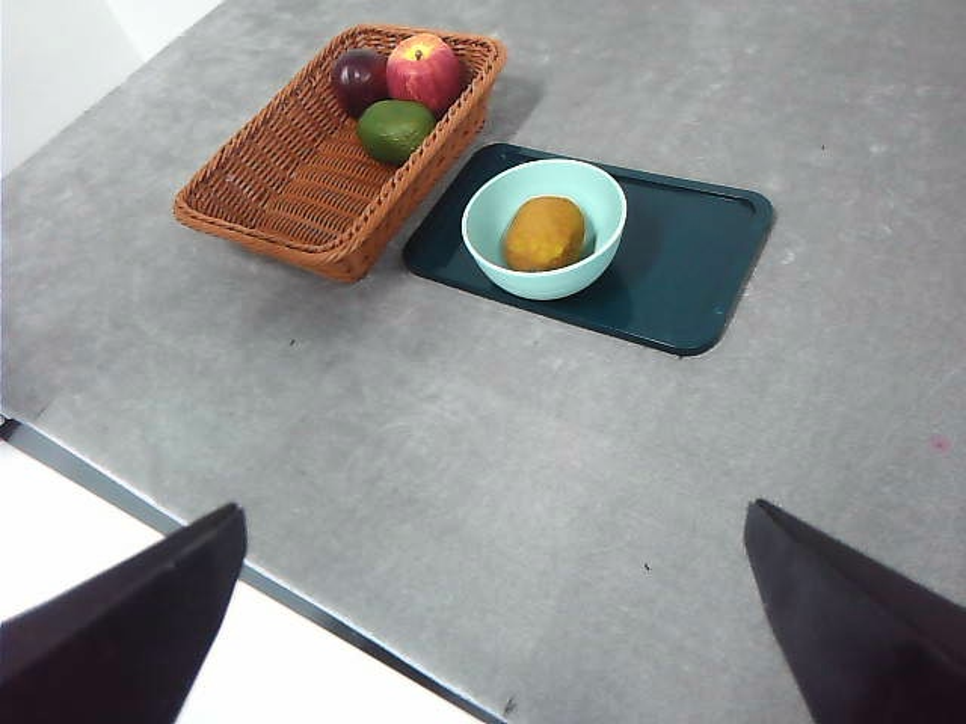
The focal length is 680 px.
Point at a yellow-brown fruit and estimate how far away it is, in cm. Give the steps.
Location: (545, 233)
Edges: (506, 233), (584, 233)
Size in the image = 584 - 506 = 78 px
True size ≈ 5.8 cm
Depth = focal length * true size / size in the image = 680 * 5.8 / 78 = 50.6 cm
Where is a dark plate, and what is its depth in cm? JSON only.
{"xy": [695, 258], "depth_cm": 51.5}
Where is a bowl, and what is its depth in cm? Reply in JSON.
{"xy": [498, 243], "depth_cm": 52.5}
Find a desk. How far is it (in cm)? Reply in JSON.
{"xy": [604, 484], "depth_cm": 42.7}
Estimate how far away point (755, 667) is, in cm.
35.5
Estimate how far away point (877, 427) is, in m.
0.417
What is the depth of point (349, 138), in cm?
67.3
